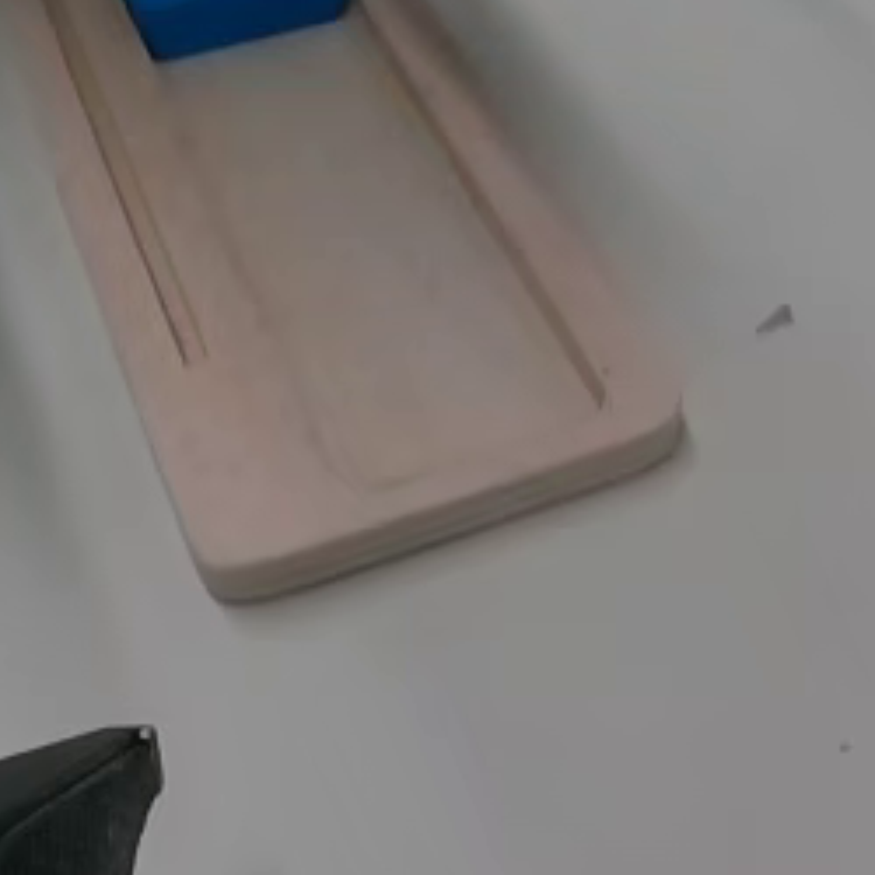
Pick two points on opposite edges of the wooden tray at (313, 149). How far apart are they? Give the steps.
Real span: about 6.2 cm
Edge pixels: (78, 234), (470, 93)
Span in pixels = sqrt((470 - 78)^2 + (234 - 93)^2) = 417 px
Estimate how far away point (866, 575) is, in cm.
16.1
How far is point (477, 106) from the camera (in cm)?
20.7
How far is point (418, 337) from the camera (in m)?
0.18
